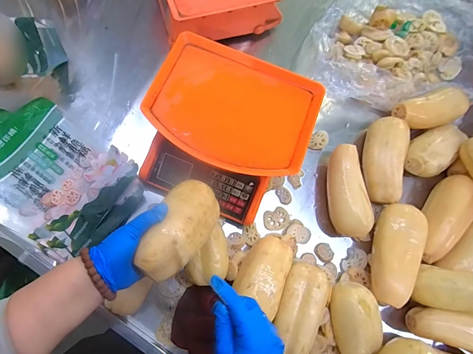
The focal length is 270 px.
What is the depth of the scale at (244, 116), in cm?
51.5
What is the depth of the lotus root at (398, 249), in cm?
48.8
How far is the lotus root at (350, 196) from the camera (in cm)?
52.0
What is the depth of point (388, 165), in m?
0.511
